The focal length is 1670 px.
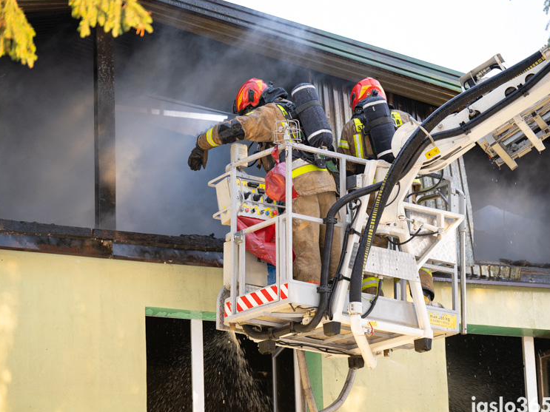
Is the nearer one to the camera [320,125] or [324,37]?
[320,125]

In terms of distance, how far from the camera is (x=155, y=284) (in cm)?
1607

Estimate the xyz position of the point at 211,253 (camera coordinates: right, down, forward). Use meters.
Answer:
(-0.64, 0.48, 16.81)

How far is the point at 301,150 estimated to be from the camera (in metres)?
13.6

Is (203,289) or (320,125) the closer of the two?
(320,125)

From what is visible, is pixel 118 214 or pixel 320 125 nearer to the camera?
pixel 320 125

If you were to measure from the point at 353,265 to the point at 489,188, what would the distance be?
35.6 feet

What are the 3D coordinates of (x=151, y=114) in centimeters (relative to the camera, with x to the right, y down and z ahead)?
(-167, -124, 2255)

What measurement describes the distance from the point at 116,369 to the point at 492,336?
7061 mm

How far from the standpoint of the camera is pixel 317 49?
19.0m

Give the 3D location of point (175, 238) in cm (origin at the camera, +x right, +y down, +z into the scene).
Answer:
(-97, 32, 1642)

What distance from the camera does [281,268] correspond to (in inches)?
495

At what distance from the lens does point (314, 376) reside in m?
17.3

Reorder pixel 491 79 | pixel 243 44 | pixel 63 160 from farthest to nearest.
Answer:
pixel 63 160 → pixel 243 44 → pixel 491 79

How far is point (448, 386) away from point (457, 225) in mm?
6420

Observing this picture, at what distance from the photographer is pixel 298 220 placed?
13220 mm

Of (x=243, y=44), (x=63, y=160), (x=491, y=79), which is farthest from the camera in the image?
(x=63, y=160)

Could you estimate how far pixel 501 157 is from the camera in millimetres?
13379

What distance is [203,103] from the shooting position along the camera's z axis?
22.1m

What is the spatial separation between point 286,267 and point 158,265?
154 inches

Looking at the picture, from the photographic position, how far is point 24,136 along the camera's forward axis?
72.4 feet

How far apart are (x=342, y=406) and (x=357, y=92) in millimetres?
3651

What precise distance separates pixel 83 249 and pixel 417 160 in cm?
400
